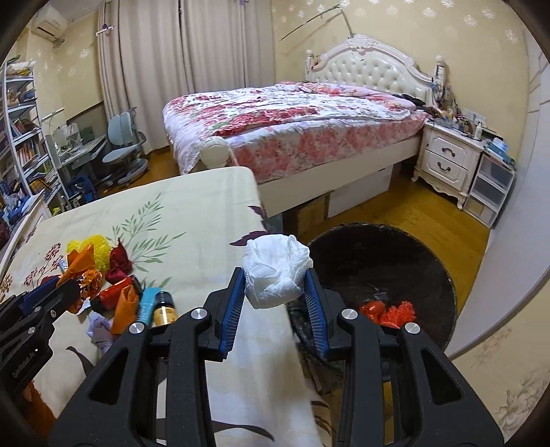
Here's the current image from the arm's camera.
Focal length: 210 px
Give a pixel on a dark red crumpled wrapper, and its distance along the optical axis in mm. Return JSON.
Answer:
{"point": [119, 263], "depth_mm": 208}
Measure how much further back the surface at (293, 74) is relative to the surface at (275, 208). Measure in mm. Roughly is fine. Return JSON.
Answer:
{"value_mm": 1808}
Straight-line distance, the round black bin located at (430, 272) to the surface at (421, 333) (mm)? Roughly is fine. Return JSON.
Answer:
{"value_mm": 313}
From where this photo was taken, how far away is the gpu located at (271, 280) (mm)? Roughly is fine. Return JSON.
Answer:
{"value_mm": null}
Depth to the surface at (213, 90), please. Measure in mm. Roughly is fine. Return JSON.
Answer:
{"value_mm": 2436}
